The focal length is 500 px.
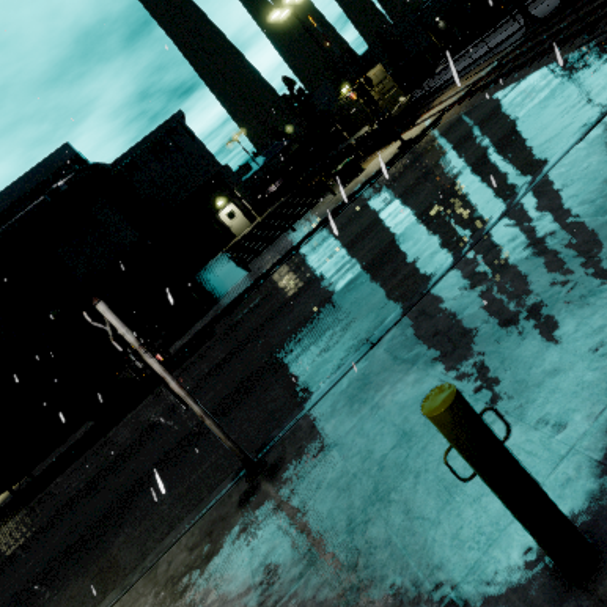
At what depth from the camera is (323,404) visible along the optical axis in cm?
678

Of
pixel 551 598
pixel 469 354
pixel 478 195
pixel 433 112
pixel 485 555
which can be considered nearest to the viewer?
pixel 551 598

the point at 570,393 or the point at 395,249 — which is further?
the point at 395,249

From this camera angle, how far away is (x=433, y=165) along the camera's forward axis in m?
15.8

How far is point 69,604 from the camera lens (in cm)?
858

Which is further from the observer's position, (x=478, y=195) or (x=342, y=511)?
(x=478, y=195)

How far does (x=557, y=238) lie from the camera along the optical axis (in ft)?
18.5

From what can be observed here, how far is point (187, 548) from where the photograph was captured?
6420 mm

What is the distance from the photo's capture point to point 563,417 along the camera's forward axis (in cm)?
364

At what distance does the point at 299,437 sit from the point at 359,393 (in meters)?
0.95

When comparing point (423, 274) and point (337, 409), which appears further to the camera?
point (423, 274)

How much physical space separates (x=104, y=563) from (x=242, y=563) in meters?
4.75

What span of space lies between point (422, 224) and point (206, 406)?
21.3 ft

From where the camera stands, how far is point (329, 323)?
1038 centimetres

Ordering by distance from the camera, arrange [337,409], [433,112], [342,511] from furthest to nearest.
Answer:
1. [433,112]
2. [337,409]
3. [342,511]

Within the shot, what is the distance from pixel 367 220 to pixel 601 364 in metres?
13.0

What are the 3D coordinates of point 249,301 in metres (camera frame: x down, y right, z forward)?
(-0.23, -2.17, 20.65)

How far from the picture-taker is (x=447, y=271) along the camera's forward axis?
718 centimetres

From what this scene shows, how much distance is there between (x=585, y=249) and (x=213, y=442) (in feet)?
23.6

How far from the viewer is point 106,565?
346 inches

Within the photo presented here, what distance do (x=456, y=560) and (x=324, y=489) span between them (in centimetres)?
193

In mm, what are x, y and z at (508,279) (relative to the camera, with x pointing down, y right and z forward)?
(-309, 2359, 5737)

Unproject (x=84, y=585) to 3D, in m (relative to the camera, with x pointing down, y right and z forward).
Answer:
(4.34, -3.44, 8.77)
